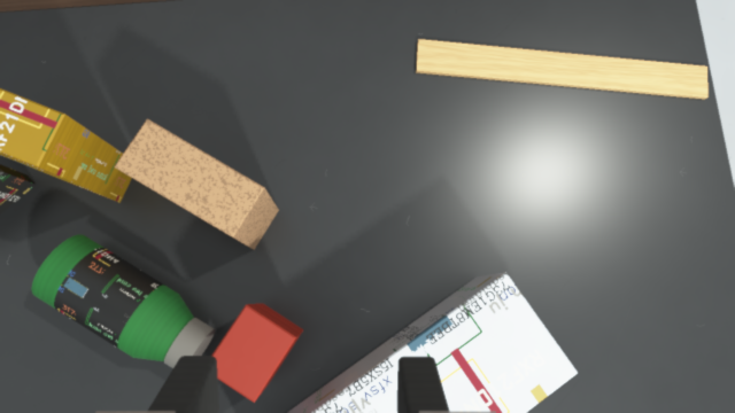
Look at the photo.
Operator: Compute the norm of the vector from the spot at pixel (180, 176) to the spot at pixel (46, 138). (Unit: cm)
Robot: 6.2
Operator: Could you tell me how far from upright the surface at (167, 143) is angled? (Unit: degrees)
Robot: 90
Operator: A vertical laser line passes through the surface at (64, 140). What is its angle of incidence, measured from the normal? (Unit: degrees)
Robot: 90
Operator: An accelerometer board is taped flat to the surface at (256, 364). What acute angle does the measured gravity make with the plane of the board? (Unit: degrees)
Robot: 90
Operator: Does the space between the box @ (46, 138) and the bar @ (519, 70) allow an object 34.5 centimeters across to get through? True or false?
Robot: False.
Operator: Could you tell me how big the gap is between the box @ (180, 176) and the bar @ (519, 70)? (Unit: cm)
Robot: 13.1
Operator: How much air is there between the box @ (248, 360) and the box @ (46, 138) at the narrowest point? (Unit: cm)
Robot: 11.1
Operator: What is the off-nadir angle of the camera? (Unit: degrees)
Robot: 10
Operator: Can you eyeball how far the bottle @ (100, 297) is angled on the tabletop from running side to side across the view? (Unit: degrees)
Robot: 31
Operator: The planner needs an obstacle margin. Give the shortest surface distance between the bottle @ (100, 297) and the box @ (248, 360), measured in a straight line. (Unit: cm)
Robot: 1.3
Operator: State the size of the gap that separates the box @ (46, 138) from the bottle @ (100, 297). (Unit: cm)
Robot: 2.6
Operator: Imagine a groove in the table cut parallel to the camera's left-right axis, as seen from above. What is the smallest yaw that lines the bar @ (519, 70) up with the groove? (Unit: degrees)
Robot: 4
